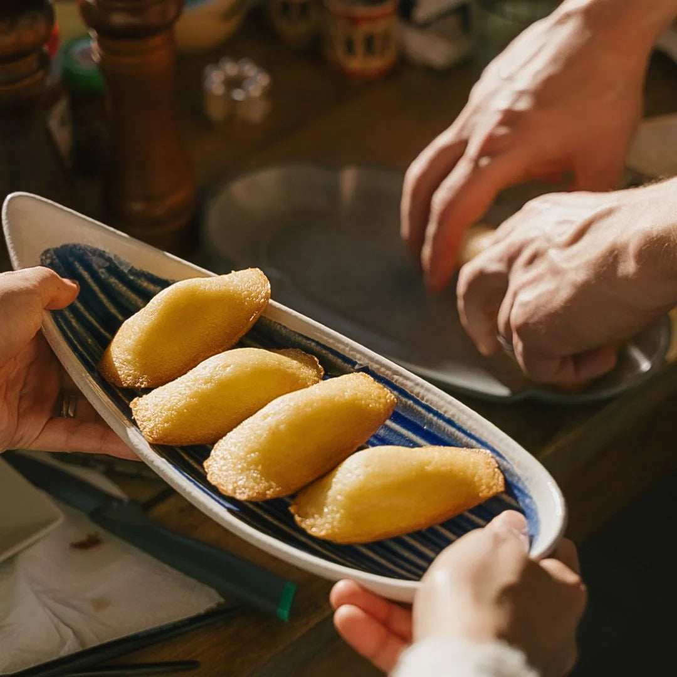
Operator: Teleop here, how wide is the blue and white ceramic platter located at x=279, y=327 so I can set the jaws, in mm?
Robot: about 87 millimeters
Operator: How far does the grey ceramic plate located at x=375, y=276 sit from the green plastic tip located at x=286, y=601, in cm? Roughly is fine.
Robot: about 22 centimeters
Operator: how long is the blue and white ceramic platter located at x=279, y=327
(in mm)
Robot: about 250 millimeters
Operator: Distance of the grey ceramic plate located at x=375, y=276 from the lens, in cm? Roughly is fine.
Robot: about 71 centimeters
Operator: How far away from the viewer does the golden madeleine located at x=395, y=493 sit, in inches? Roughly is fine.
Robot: about 19 inches
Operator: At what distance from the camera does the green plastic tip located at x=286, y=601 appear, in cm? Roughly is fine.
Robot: about 55 centimeters
